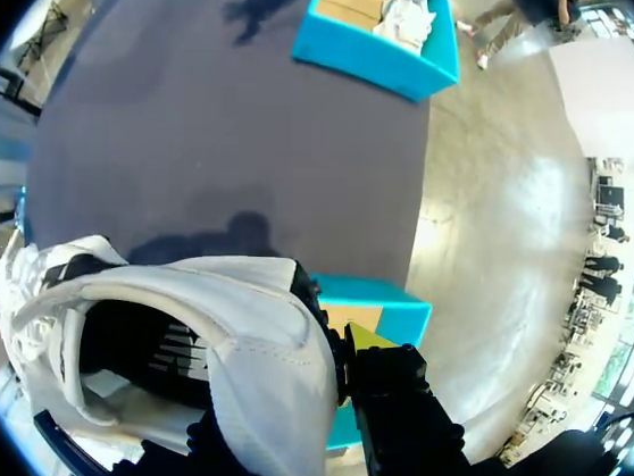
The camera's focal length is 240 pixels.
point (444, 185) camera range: 1.437 m
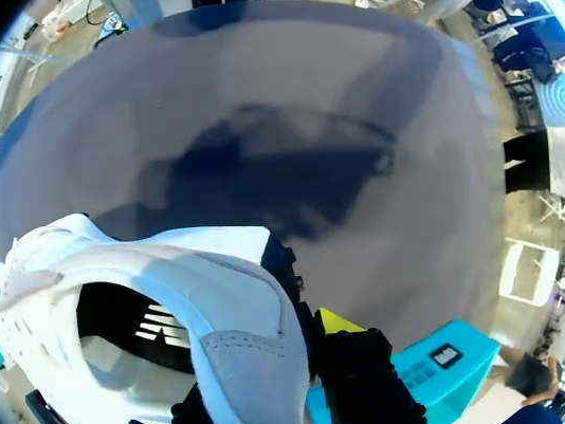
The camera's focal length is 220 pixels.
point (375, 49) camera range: 0.265 m
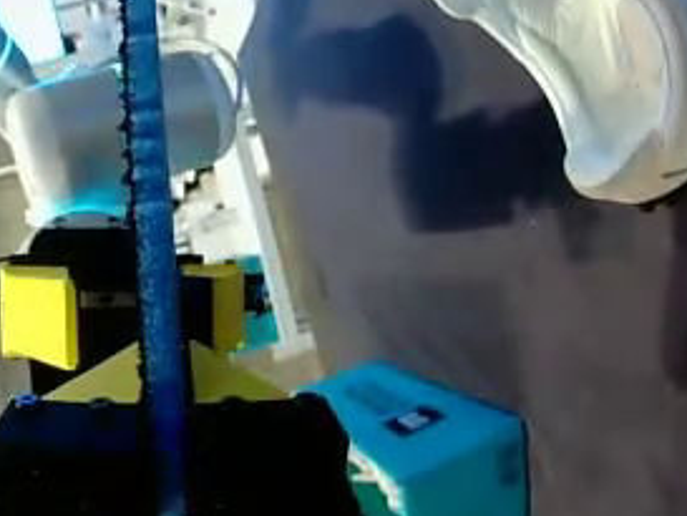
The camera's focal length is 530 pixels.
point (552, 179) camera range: 0.389 m
